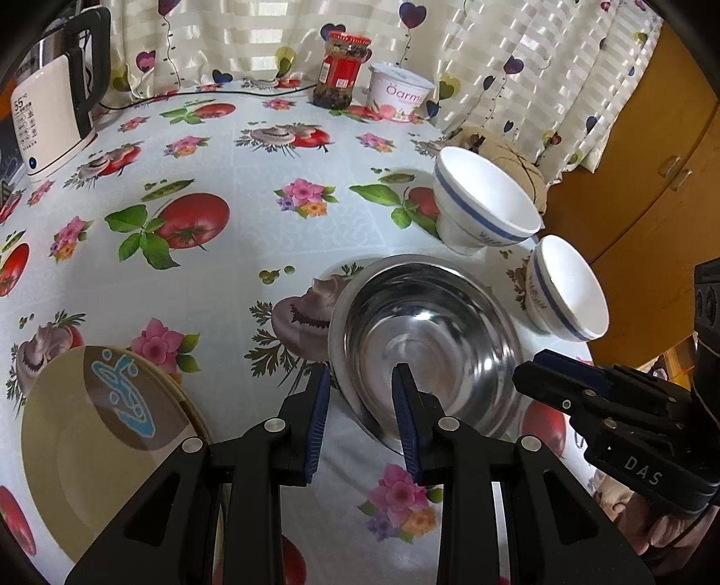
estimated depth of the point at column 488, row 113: 57.7cm
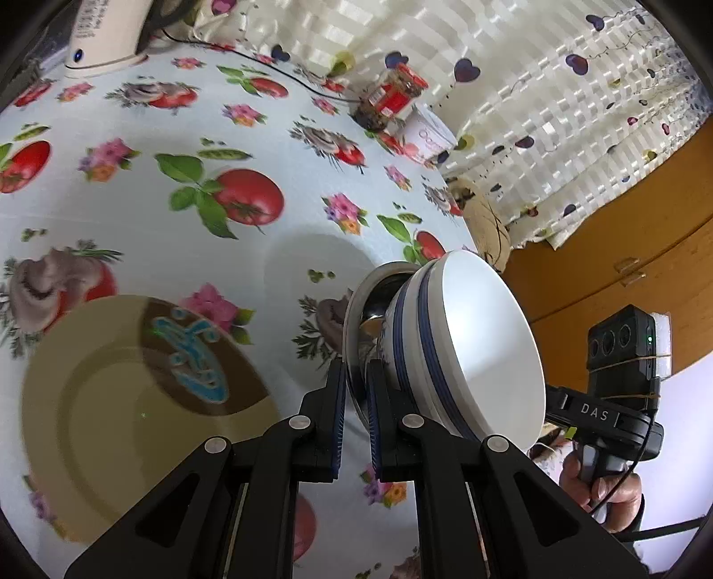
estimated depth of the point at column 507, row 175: 73.8cm
